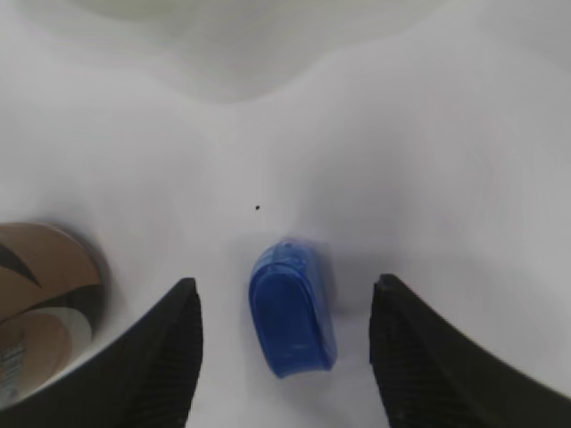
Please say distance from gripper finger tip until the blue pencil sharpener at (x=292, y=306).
0.6 cm
